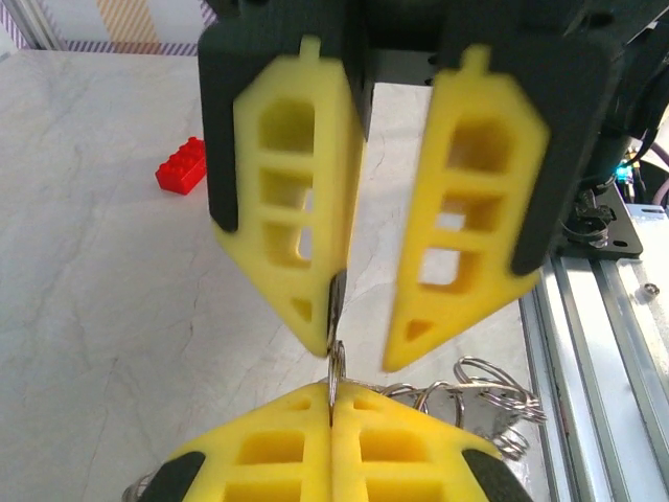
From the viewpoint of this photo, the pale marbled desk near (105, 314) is 30.9 centimetres away.
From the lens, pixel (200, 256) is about 34.4 centimetres away.
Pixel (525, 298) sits 31.0 centimetres from the camera.
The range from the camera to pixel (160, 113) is 50.2 centimetres.
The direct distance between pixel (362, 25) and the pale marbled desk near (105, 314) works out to 29.9 centimetres.
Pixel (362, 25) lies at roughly 8.8 centimetres from the camera.
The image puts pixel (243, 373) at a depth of 27.4 centimetres.
